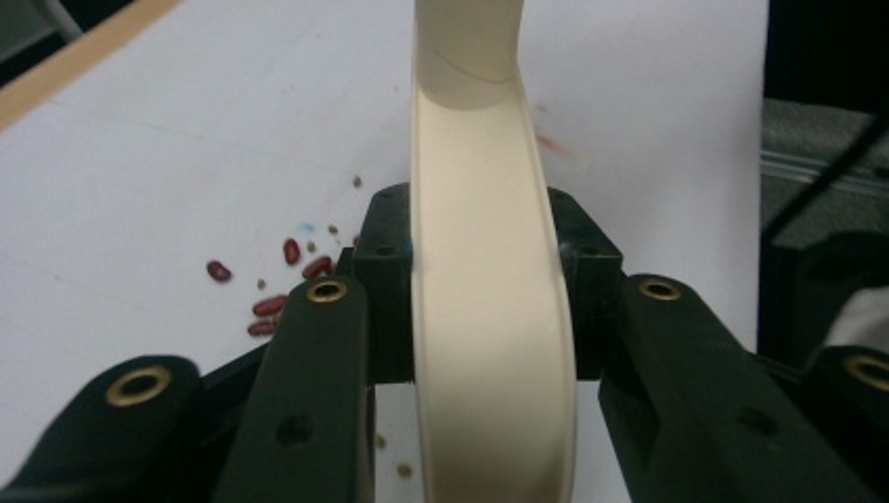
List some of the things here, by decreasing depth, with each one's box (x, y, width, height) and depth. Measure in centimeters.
1. red kidney bean: [283, 239, 17, 27]; 24.5 cm
2. red kidney bean: [205, 260, 28, 23]; 24.0 cm
3. red kidney bean: [302, 256, 31, 23]; 23.5 cm
4. red kidney bean: [252, 296, 35, 20]; 22.5 cm
5. red kidney bean: [247, 321, 30, 16]; 21.7 cm

